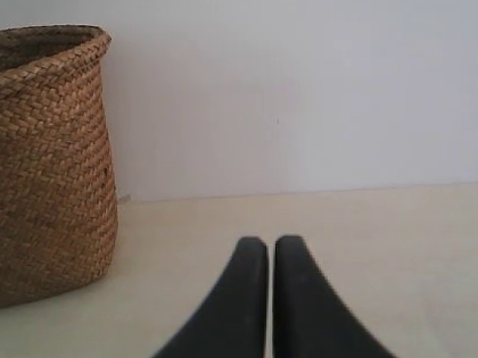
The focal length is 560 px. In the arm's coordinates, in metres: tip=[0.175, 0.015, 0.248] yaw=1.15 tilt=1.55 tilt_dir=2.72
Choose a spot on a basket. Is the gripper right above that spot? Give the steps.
Basket: at (11, 165)
Going straight down, the gripper lands: below the image
Error right in the image ≈ -0.229 m
Error up in the image ≈ 0.333 m
Image right, in the arm's axes = (cos(yaw), sin(yaw)) = (cos(1.15), sin(1.15)) = (0.408, 0.913)
Image up, in the arm's axes = (-sin(yaw), cos(yaw)) = (-0.913, 0.408)
Move = error right × image right + error up × image up = -0.229 × (0.408, 0.913) + 0.333 × (-0.913, 0.408) = (-0.397, -0.073) m
Target = tip + move = (0.175, 0.015) + (-0.397, -0.073) = (-0.222, -0.058) m
Distance to move = √((-0.397)² + (-0.073)²) = 0.404 m
Lined up (within 0.02 m)? 0.404 ≥ 0.02, so no
